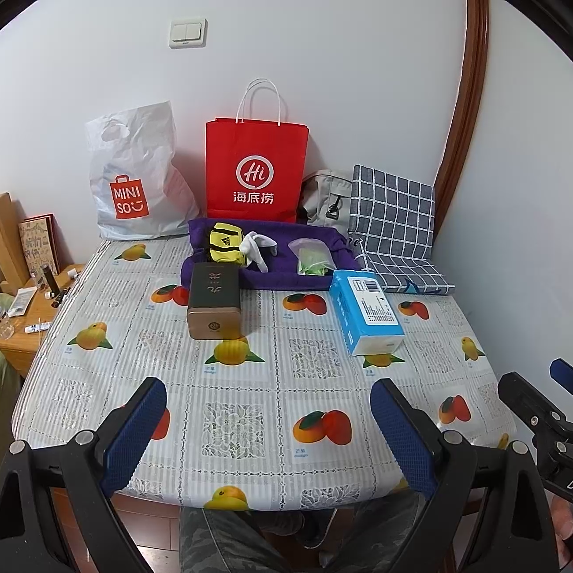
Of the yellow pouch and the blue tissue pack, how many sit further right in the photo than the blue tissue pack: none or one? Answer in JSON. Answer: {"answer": "none"}
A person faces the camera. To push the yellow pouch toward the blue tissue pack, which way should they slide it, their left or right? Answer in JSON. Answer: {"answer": "left"}
